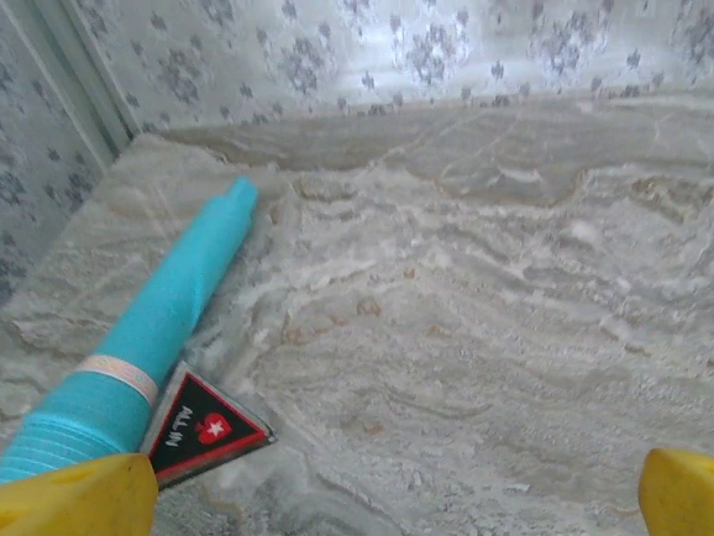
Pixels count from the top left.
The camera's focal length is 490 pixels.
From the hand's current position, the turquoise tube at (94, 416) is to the left.
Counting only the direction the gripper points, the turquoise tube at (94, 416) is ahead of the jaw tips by 8.6cm.
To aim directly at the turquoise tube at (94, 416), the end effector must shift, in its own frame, down.
